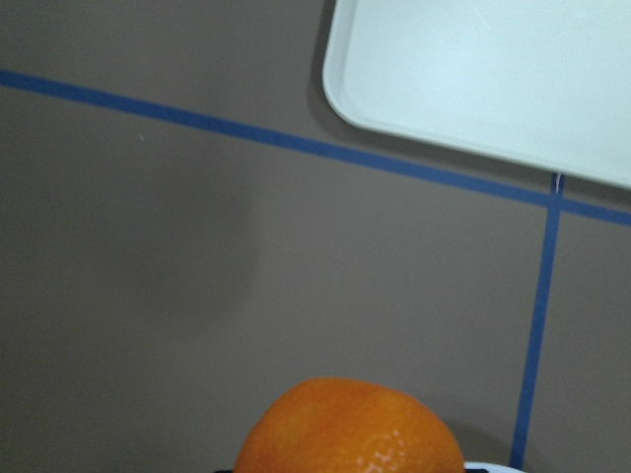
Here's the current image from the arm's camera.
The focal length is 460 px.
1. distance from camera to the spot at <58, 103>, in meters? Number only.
0.275
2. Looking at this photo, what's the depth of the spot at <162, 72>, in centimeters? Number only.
28.6
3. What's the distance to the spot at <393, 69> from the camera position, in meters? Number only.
0.304
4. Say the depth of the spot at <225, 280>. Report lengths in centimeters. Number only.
28.0
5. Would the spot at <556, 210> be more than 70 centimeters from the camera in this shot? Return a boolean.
false
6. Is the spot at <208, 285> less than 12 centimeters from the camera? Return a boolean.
false
